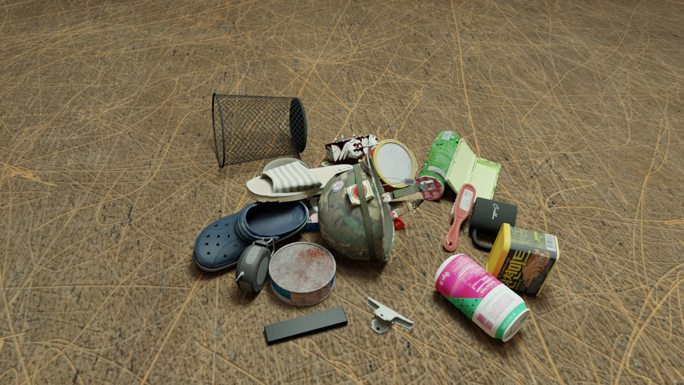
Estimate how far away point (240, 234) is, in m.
0.95
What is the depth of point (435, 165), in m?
1.20
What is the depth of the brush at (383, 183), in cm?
123.1
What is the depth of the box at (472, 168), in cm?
121.8
